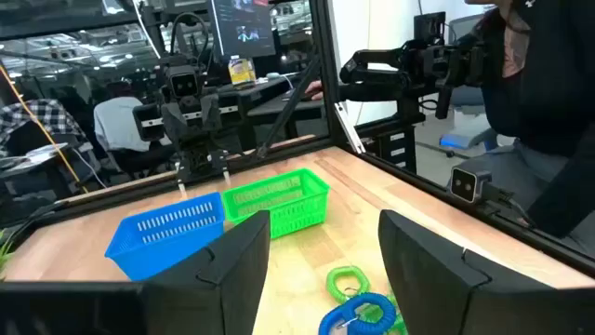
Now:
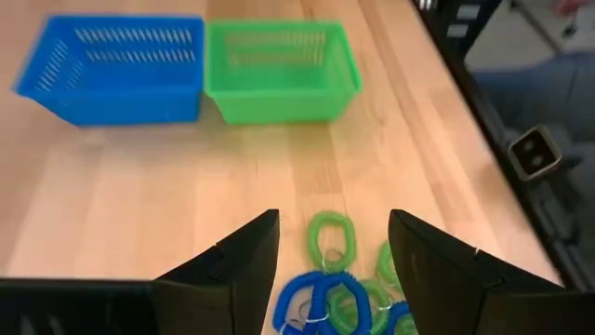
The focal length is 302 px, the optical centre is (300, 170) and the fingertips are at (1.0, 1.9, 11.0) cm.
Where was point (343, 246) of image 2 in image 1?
[357, 284]
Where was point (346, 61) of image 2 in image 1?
[314, 182]
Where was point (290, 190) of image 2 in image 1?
[306, 268]
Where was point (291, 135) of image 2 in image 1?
[295, 238]
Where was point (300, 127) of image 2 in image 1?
[301, 232]
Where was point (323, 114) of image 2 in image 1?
[313, 217]
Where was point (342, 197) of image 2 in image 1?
[345, 259]
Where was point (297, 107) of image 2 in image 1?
[292, 214]
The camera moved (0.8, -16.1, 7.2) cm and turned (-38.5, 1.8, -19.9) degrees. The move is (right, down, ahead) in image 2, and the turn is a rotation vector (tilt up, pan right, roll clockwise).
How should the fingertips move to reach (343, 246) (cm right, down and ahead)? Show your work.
Match in image 1: (357, 284)
Lens distortion: small
Corrected for the turn = (357, 284) rotated by (38.5, -1.8, 19.9) degrees = (340, 88)
Parallax in y = 88 − 246 = -158 px
Pixels from centre = 88 − 170 = -82 px
Depth = (focal length × move down − pixels from centre × move ahead) / parallax = (302 × (-16.1) − (-82) × 7.2) / (-158) = (-4862.2 − (-590.4)) / (-158) = -4271.8 / (-158) = 27.0 cm
Right of the camera = (x − centre x) × depth / focal length = (343 − 300) × 27.0 / 302 = 3.8 cm
Down from the camera = (y − centre y) × depth / focal length = (246 − 170) × 27.0 / 302 = 6.8 cm
Offset = (right, down, depth) − fingertips = (3.8, 6.8, 27.0) − (1.0, 1.9, 11.0) = (2.8, 4.9, 16.0) cm
Between the fingers? no
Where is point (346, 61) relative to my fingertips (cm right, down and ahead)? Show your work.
Match in image 1: (314, 182)
Lens distortion: small
Corrected for the turn = (314, 182) rotated by (38.5, -1.8, 19.9) degrees = (342, -42)
Parallax in y = -42 − 61 = -103 px
Pixels from centre = -42 − 170 = -212 px
Depth = (focal length × move down − pixels from centre × move ahead) / parallax = (302 × (-16.1) − (-212) × 7.2) / (-103) = (-4862.2 − (-1526.4)) / (-103) = -3335.8 / (-103) = 32.4 cm
Right of the camera = (x − centre x) × depth / focal length = (346 − 300) × 32.4 / 302 = 4.9 cm
Down from the camera = (y − centre y) × depth / focal length = (61 − 170) × 32.4 / 302 = -11.7 cm
Offset = (right, down, depth) − fingertips = (4.9, -11.7, 32.4) − (1.0, 1.9, 11.0) = (3.9, -13.6, 21.4) cm
Between the fingers? no
